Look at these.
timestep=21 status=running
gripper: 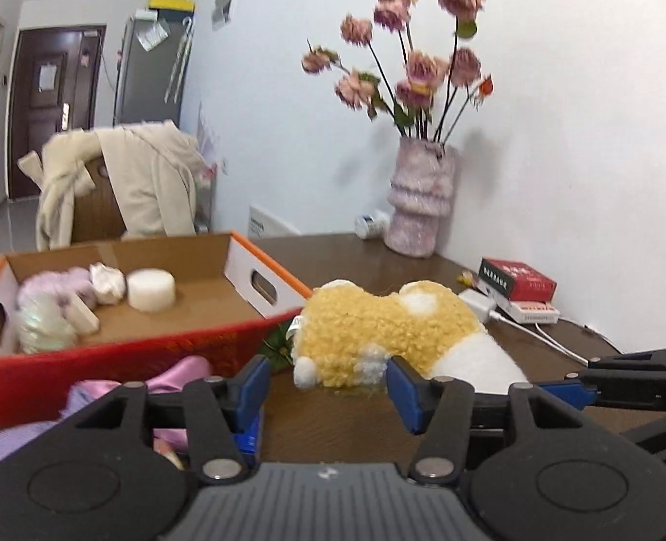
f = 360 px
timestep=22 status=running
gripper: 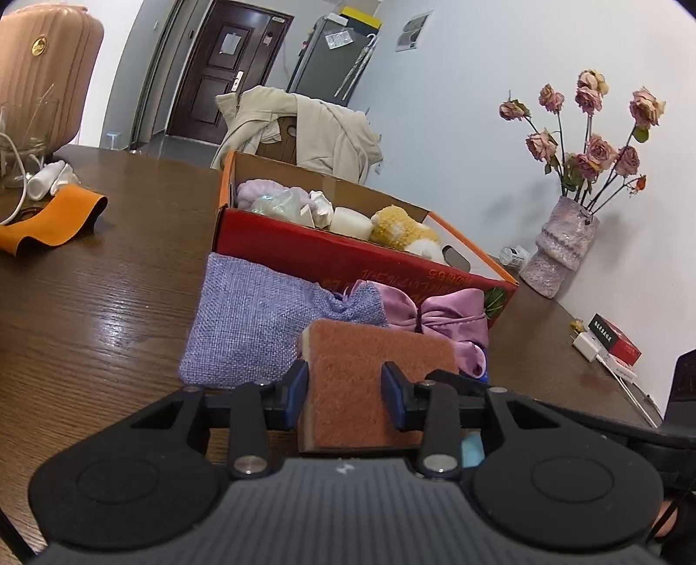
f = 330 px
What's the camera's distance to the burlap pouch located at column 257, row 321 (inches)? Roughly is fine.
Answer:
Approximately 7 inches.
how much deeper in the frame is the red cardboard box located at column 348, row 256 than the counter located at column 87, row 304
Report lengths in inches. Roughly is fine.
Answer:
Something like 3 inches.
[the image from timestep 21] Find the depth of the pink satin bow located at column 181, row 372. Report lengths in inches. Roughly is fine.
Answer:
Roughly 8 inches from the viewpoint.
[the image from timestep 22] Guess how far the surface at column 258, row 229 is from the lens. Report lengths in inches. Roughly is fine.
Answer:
8 inches or so.
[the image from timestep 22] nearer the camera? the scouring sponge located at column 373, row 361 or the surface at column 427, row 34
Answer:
The scouring sponge located at column 373, row 361 is the nearer one.
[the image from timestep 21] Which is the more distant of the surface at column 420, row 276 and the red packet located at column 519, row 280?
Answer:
the surface at column 420, row 276
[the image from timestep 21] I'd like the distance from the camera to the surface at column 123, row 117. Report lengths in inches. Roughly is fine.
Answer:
About 88 inches.
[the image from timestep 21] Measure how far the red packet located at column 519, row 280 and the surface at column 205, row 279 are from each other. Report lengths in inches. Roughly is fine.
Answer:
Around 18 inches, point to point.
